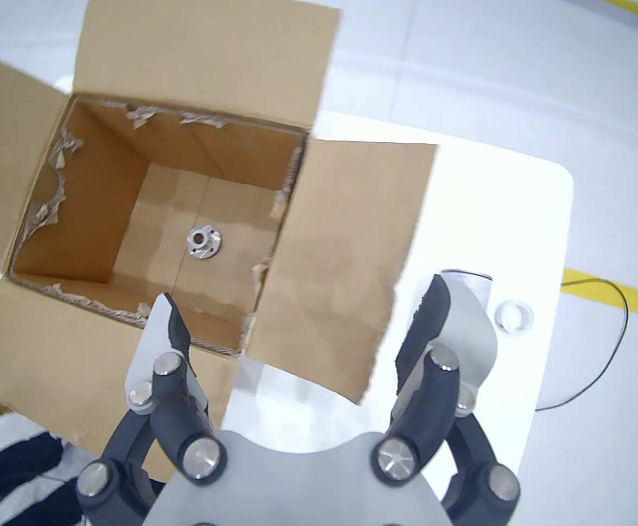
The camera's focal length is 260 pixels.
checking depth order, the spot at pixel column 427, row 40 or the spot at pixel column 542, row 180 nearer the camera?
the spot at pixel column 542, row 180
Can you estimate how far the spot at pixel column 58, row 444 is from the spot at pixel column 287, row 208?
roughly 137.7 centimeters
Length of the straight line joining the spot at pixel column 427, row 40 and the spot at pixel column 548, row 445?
roughly 170.7 centimeters
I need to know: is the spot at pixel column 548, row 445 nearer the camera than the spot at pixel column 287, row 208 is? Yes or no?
no
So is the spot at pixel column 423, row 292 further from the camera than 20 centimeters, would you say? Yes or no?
yes
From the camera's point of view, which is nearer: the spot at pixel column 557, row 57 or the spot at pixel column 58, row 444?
the spot at pixel column 58, row 444
